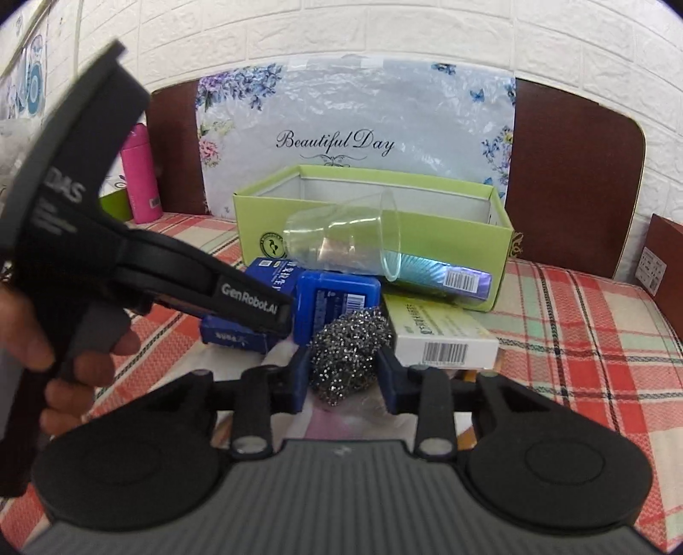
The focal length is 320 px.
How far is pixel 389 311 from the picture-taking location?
8.64 inches

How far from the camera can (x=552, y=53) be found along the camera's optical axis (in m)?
0.267

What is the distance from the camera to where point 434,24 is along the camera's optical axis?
305mm

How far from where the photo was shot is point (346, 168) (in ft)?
1.371

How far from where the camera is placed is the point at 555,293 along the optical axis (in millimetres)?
308

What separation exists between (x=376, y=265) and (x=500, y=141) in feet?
0.862

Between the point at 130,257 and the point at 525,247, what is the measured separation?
0.443 meters

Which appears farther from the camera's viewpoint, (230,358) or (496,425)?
(230,358)

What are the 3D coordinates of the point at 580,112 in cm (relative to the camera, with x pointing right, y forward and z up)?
(30.3, 27.8, 21.0)

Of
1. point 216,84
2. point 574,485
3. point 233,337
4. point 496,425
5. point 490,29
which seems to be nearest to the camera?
point 574,485

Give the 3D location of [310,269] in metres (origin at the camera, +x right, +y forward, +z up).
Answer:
(-0.024, 0.240, 0.006)

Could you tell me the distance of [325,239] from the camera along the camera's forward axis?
8.92 inches

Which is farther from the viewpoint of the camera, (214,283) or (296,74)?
(296,74)

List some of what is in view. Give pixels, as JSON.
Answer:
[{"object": "shiny wire scrubber", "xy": [348, 355]}]

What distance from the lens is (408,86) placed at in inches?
13.45

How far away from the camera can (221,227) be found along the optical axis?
470 millimetres

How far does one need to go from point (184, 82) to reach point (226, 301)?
0.533 metres

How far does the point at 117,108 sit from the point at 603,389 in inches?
14.32
